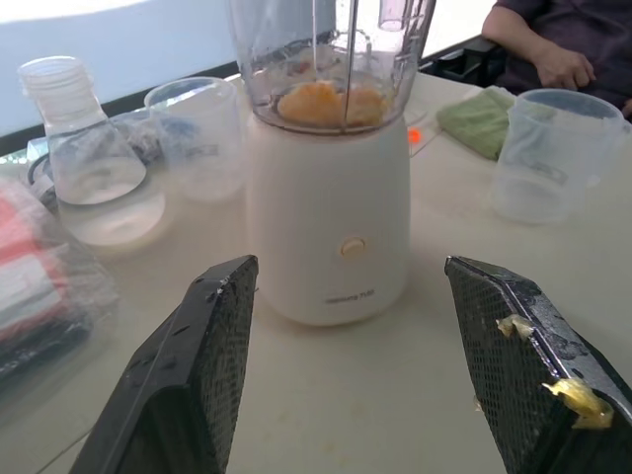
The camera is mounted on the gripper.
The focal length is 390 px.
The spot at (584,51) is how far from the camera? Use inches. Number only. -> 35.0
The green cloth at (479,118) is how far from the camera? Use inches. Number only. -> 21.0
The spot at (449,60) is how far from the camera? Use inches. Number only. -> 38.1
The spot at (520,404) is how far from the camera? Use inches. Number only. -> 2.6
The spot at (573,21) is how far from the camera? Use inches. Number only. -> 35.8
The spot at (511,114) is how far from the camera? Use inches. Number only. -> 14.8
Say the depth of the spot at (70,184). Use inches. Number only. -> 14.0
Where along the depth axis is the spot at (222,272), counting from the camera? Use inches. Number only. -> 3.3
